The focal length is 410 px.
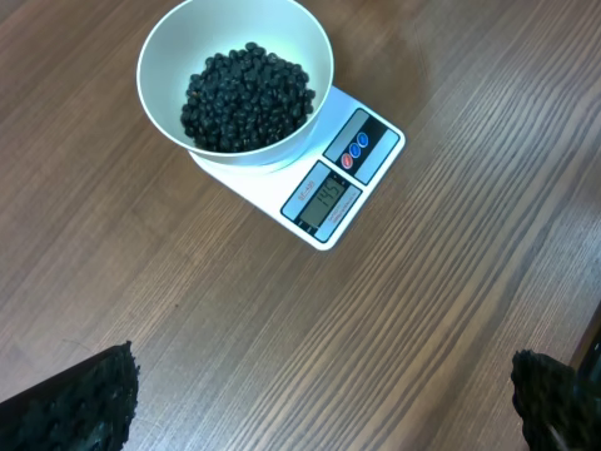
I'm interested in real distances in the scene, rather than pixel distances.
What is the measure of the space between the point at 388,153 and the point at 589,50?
0.932 feet

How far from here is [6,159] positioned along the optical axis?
0.461 metres

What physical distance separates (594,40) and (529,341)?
0.364 metres

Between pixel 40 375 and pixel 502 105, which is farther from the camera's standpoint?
pixel 502 105

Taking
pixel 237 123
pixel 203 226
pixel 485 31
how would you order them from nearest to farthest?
pixel 237 123 < pixel 203 226 < pixel 485 31

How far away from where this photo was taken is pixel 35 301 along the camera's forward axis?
0.419m

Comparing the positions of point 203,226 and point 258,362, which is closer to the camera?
point 258,362

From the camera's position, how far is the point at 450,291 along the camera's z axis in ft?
1.288

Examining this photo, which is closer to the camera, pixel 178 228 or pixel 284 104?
pixel 284 104

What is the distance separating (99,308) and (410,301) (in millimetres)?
304

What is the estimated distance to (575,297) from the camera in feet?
1.253

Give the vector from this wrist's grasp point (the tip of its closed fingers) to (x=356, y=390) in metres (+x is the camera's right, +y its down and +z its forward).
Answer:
(0.045, 0.120, 0.282)

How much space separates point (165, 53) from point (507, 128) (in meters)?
0.358

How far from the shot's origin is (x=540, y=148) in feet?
1.385

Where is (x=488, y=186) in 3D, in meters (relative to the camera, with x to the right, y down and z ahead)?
(0.201, -0.042, 0.416)

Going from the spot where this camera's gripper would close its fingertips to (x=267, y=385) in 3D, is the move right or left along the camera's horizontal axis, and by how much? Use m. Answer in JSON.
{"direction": "left", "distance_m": 0.038}

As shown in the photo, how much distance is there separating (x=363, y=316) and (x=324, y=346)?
0.047m

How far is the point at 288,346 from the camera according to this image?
391 millimetres

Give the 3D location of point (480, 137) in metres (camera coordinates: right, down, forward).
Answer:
(0.197, -0.097, 0.430)

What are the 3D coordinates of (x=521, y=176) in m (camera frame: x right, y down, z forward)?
(0.237, -0.053, 0.416)

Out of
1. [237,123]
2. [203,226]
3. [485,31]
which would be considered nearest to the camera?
[237,123]

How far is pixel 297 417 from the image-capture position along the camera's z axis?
0.374 meters

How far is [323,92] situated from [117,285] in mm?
275

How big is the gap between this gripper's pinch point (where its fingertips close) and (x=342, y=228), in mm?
307

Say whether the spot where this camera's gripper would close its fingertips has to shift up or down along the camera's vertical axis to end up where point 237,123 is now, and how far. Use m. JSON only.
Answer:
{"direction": "up", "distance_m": 0.129}

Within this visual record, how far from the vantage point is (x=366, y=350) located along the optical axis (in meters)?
0.385

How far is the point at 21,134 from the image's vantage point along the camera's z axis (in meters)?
0.467
